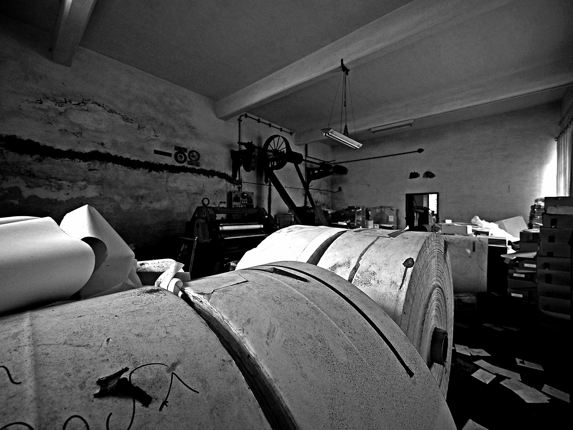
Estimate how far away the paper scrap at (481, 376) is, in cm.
182.3
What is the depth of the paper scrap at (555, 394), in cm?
163.9
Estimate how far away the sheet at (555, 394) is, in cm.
163.9
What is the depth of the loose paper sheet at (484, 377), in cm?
182.3
